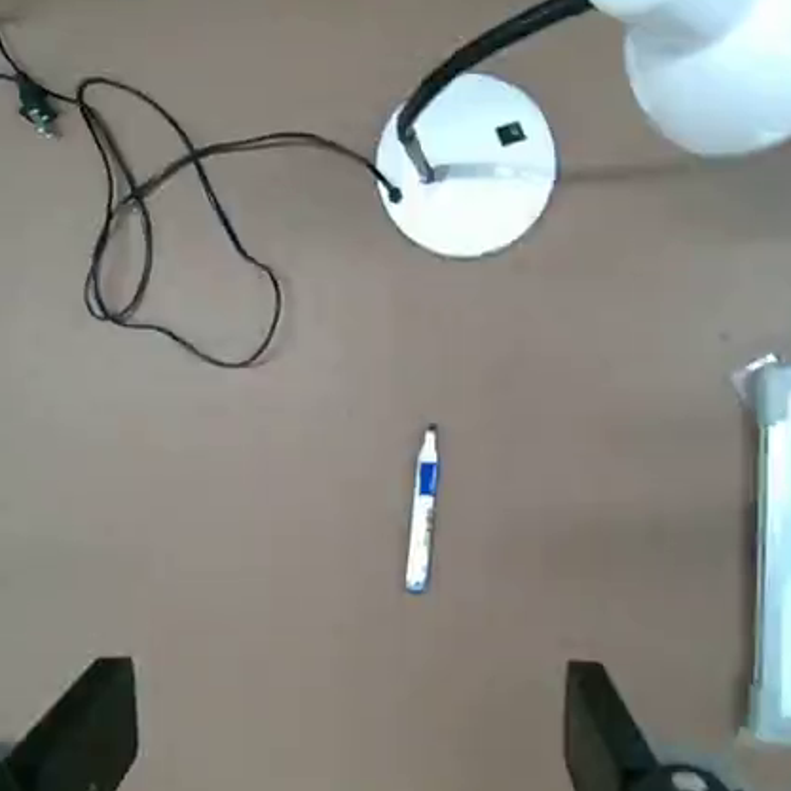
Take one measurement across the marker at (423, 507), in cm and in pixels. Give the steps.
True span ≈ 13.6 cm
Opposite edges: (416, 593), (430, 425)
Span in the image = sqrt((430 - 416)^2 + (593 - 425)^2) = 169 px
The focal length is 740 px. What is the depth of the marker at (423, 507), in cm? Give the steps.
Distance = focal length * true span / span in the image = 740 * 13.6 / 169 = 59.6 cm
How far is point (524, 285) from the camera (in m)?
0.587
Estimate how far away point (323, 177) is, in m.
0.595
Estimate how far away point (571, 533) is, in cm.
59.3
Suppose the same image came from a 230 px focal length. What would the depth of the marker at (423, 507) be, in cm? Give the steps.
Distance = focal length * true span / span in the image = 230 * 13.6 / 169 = 18.5 cm
